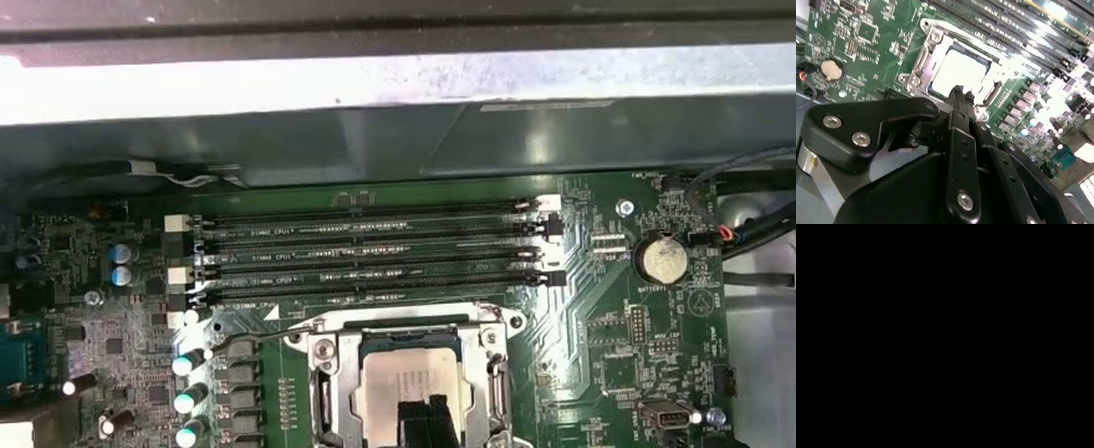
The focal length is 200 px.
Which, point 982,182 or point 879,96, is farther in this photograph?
point 879,96

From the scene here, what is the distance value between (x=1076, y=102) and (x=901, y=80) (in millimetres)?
175

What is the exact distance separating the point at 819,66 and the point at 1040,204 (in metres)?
0.22

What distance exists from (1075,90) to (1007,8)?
10.5cm

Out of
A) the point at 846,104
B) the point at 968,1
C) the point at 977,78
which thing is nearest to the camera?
the point at 846,104

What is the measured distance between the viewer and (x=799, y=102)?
8.02 inches

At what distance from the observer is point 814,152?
69 mm

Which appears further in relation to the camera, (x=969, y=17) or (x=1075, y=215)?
(x=969, y=17)

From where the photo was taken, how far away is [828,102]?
0.730ft

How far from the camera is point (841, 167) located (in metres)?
0.07

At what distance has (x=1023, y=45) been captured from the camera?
179 mm

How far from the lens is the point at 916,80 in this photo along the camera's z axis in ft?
0.64

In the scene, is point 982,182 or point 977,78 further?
point 977,78

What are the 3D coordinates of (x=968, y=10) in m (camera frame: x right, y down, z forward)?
(0.020, -0.083, 0.167)

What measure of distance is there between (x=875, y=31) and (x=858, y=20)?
0.67 inches

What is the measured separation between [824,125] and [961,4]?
144 mm

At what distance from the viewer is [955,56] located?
18.2 cm

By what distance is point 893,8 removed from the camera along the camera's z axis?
0.17 meters

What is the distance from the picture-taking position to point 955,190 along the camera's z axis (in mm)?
63

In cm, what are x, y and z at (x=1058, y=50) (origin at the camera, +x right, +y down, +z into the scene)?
(10.0, -5.3, 17.9)

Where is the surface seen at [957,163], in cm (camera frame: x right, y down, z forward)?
(0.5, 1.9, 7.6)

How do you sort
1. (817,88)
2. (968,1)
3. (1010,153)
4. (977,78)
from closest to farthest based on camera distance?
(1010,153) → (968,1) → (977,78) → (817,88)
